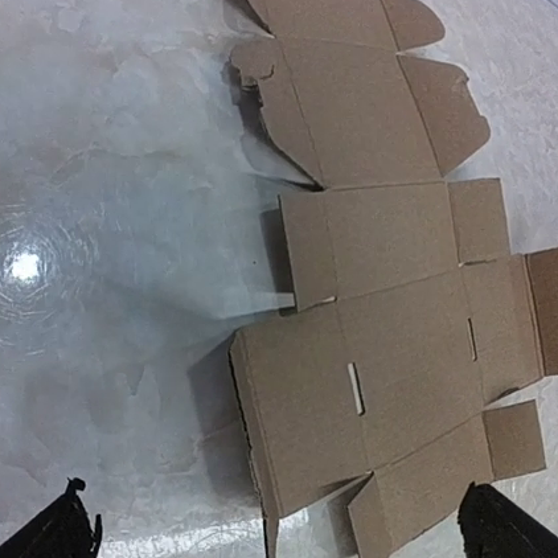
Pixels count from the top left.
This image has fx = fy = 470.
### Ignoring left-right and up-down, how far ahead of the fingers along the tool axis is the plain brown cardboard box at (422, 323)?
Around 17.9 cm forward.

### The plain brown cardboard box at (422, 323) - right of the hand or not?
yes

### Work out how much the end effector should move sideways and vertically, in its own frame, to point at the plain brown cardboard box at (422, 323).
You'd move 9.5 cm right and 5.6 cm down.

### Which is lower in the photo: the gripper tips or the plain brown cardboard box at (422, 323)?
In the photo, the gripper tips appear lower than the plain brown cardboard box at (422, 323).

